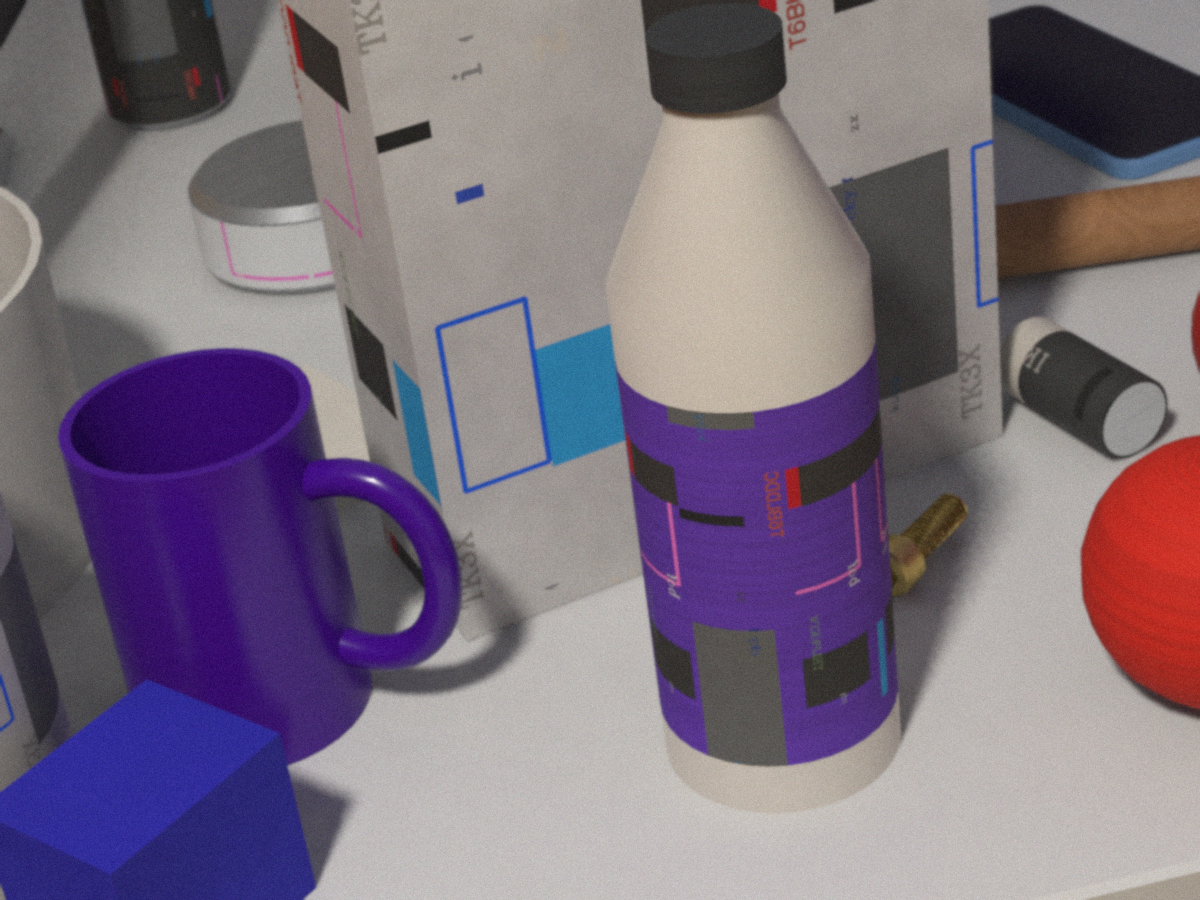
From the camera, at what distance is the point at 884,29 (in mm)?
647

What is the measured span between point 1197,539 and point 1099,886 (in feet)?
0.281

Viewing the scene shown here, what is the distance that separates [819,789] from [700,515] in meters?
0.085

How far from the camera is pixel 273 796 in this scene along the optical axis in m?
0.572

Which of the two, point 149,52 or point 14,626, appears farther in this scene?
point 149,52

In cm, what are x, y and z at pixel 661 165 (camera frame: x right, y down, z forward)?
(1.4, -6.3, 52.9)

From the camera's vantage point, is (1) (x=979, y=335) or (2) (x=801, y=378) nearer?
(2) (x=801, y=378)

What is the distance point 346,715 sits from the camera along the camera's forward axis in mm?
644

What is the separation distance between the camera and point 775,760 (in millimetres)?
588

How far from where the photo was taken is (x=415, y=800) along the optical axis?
0.618 metres

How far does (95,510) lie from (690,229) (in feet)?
0.578

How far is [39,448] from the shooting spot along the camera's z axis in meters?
0.697

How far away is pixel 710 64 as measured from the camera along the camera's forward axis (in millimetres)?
509

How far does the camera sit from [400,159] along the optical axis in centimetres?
59.8

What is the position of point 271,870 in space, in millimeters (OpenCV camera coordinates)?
(-79, 101, 577)

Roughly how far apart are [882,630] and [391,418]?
159mm

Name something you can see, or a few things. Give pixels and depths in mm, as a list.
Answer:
- phone [1092,93]: 915 mm
- mug [242,542]: 599 mm

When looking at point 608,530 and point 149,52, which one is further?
point 149,52
